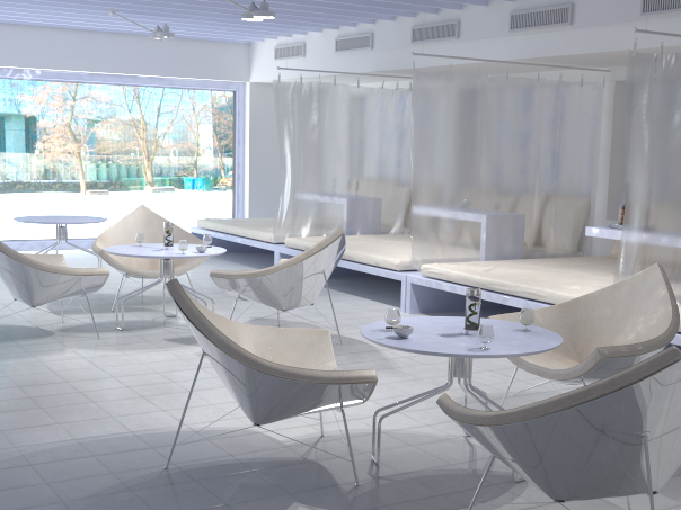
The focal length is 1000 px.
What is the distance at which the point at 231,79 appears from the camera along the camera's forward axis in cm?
1222

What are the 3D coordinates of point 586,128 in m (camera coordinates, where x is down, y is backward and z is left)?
(-1.08, -8.52, -2.10)

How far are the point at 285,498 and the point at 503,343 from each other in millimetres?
1026

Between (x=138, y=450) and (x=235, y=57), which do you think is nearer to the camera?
(x=138, y=450)

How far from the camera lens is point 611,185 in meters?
8.61

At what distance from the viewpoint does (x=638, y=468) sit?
3.00 meters

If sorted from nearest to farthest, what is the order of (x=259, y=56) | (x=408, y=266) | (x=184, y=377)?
1. (x=184, y=377)
2. (x=408, y=266)
3. (x=259, y=56)

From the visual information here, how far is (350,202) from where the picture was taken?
992cm

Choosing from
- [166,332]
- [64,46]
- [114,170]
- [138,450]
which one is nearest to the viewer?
[138,450]

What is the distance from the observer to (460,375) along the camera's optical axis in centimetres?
407

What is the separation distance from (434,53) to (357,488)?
235 inches

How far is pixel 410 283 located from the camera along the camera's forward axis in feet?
25.2

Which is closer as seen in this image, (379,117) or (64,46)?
(379,117)

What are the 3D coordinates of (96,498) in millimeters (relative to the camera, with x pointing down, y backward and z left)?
(879, -3600, 880)

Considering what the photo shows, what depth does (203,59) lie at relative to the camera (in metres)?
12.0

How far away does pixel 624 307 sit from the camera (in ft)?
15.9

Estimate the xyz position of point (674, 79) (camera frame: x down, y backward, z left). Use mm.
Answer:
(-1027, -5834, -1954)

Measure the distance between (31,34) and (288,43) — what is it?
9.11ft

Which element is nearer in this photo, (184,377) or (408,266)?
(184,377)

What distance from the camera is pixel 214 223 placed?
10949 millimetres

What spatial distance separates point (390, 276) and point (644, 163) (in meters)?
2.63

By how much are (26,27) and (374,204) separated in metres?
4.27

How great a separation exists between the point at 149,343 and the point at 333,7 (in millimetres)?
3854
